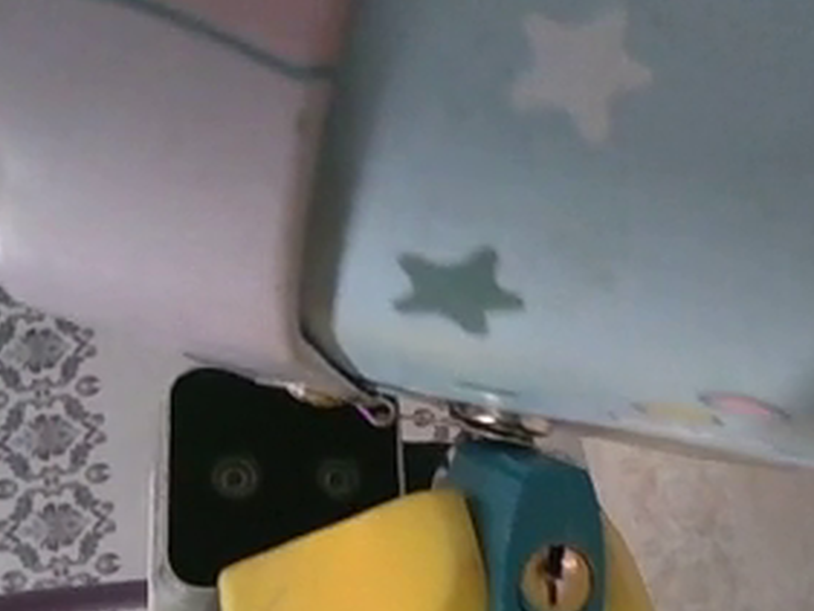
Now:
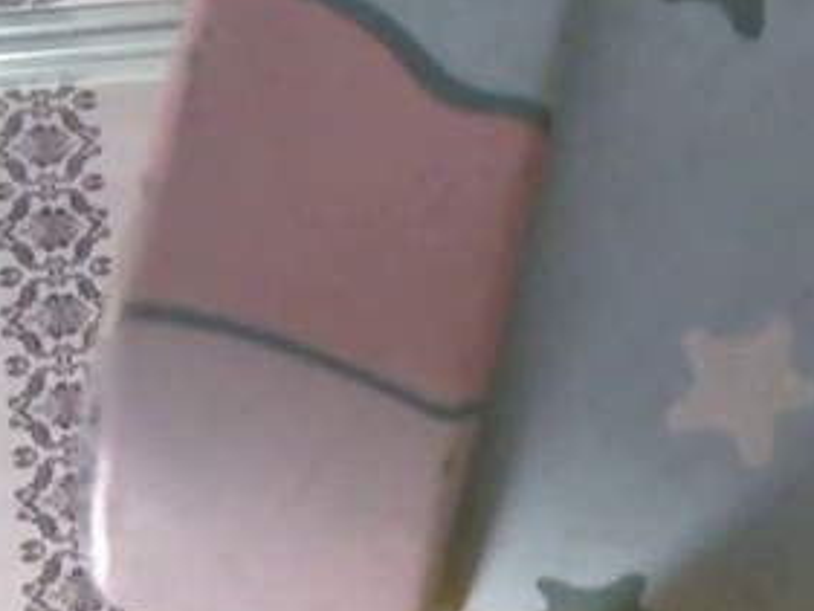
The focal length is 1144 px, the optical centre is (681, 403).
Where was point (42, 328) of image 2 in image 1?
[20, 363]
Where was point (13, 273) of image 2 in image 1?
out of view
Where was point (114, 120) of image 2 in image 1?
hidden
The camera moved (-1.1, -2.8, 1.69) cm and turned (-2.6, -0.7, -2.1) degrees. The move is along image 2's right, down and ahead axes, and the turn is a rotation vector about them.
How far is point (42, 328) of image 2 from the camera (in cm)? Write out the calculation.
In image 1: (20, 363)
Lens distortion: small
With the camera's turn undone = (20, 363) rotated by (2.6, 0.7, 2.1) degrees = (39, 287)
Parallax in y = 287 − 328 = -41 px
Pixels from centre = 287 − 403 = -116 px
Depth = (focal length × move down − pixels from centre × move ahead) / parallax = (1144 × (-2.8) − (-116) × 1.69) / (-41) = (-3203.2 − (-196.04)) / (-41) = -3007.16 / (-41) = 73.3 cm
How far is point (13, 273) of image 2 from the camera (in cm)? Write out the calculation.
In image 1: out of view, so can't triangulate
Depth ≈ 73.8 cm
